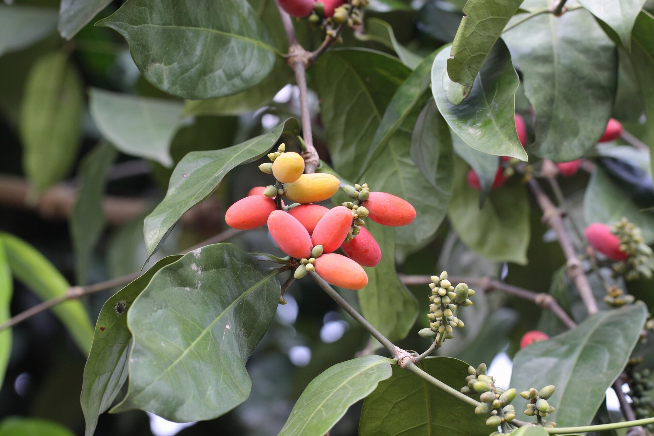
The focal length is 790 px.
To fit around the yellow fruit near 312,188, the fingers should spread 0.011 metres.
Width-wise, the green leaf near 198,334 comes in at 0.045 metres.
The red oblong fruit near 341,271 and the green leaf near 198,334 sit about 0.057 metres from each other.
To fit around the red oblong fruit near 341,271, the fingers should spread 0.011 metres.
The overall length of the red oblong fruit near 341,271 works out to 0.021 metres.
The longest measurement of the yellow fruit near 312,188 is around 0.023 metres.
